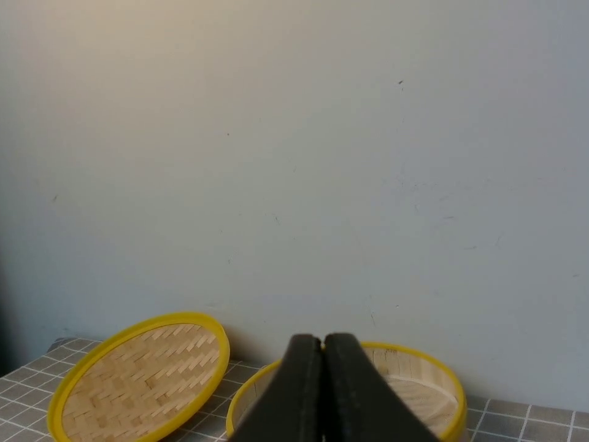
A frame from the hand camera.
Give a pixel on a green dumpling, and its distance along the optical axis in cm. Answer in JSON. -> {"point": null, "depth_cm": null}
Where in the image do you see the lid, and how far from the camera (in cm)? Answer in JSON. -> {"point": [138, 380], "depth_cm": 85.5}
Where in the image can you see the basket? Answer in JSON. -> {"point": [409, 363]}
